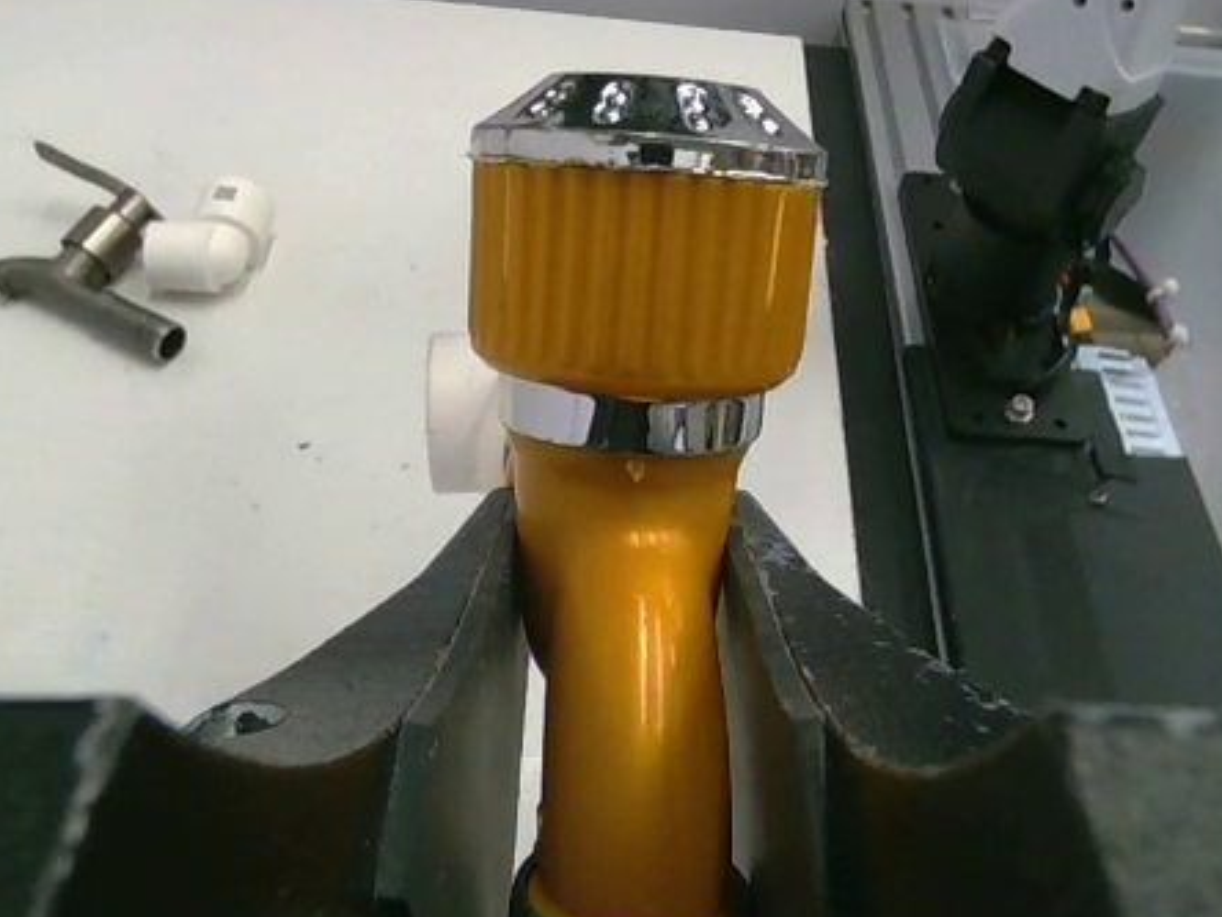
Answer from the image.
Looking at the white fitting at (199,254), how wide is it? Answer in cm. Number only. 3.7
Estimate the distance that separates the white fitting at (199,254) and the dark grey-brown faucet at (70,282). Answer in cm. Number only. 6.1
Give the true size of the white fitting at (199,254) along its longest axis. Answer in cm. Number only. 7.1
